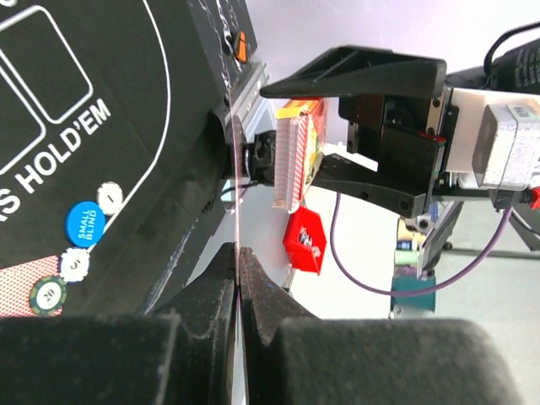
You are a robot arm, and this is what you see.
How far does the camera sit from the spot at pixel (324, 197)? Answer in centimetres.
About 126.8cm.

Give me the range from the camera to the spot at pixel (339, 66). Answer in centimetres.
About 27.9cm.

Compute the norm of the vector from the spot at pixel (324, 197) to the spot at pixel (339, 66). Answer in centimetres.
About 100.1cm.

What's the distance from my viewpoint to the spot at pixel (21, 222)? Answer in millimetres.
About 318mm.

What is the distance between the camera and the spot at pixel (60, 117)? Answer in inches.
About 13.9in.

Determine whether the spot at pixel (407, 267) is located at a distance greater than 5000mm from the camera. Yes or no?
No.

